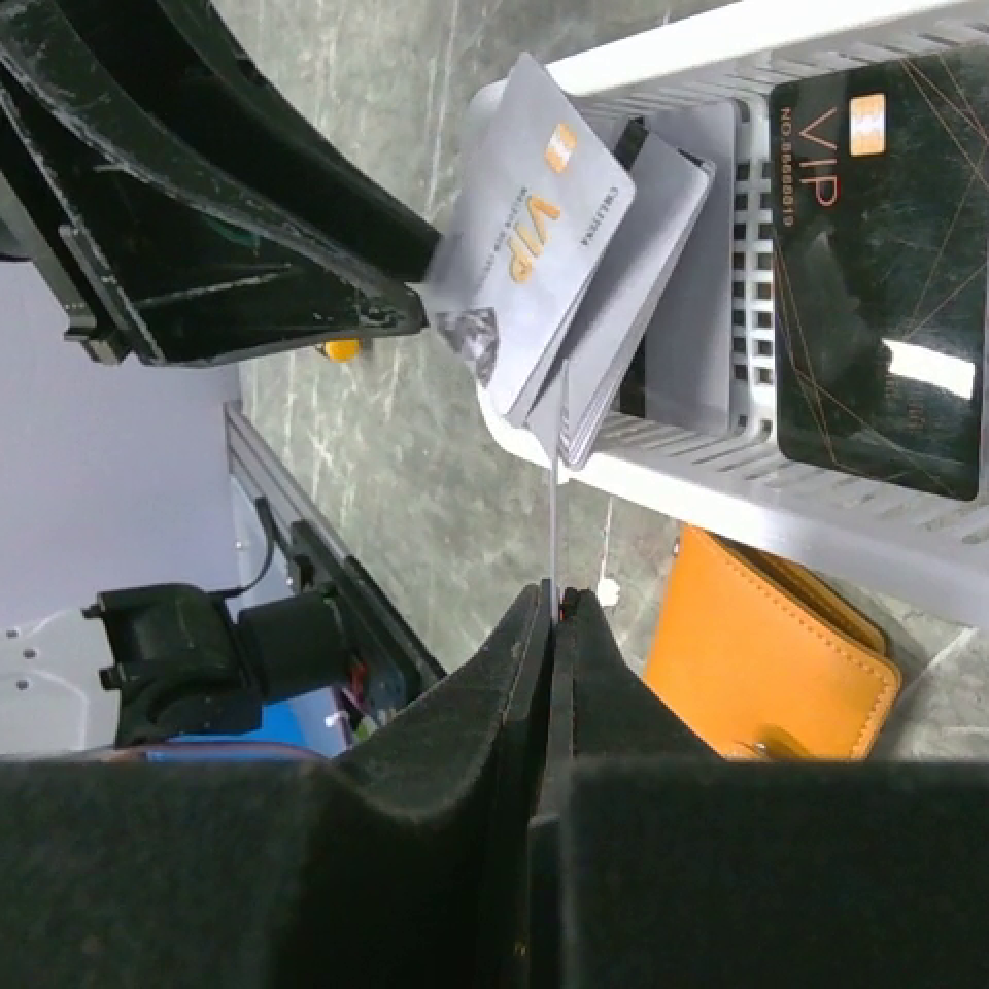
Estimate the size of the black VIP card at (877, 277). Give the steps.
True span ~ 8.4 cm
Opposite edges: (871, 476), (884, 64)
Span in pixels = sqrt((884 - 871)**2 + (476 - 64)**2) = 412 px
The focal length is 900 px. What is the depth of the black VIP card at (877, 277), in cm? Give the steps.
Distance = focal length * true span / span in pixels = 900 * 8.4 / 412 = 18.3 cm
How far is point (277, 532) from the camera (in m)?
0.682
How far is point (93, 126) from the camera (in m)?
0.220
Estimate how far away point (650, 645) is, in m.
0.311
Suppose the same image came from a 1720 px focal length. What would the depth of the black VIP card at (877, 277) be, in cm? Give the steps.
Distance = focal length * true span / span in pixels = 1720 * 8.4 / 412 = 35.1 cm
